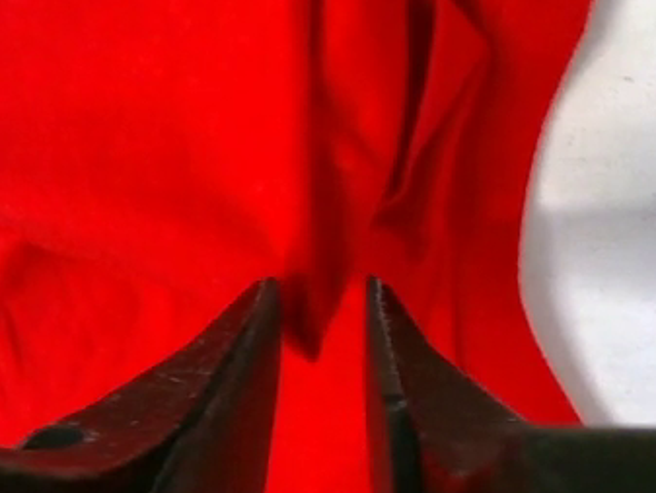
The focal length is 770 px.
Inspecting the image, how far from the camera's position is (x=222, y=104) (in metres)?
0.180

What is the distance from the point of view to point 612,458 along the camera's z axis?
33 millimetres

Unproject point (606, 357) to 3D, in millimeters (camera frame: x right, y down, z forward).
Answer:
(70, 28, 192)

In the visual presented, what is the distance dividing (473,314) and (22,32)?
135 millimetres

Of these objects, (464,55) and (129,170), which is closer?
(464,55)

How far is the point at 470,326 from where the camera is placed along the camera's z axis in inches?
7.61

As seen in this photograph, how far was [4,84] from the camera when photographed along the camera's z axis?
0.196m

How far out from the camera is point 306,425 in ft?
0.716

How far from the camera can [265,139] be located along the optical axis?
0.173 m

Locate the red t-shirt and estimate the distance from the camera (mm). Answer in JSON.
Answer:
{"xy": [59, 36], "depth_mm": 192}

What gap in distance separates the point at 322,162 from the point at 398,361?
0.074 meters

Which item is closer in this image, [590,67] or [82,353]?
[590,67]

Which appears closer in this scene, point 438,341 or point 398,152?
point 398,152

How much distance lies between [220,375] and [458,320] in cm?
10.2

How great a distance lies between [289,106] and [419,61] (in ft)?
0.101

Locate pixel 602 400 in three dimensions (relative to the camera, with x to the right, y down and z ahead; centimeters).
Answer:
(7.0, 3.9, 19.6)

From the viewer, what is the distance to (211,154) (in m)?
0.183

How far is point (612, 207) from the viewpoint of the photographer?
18.0cm
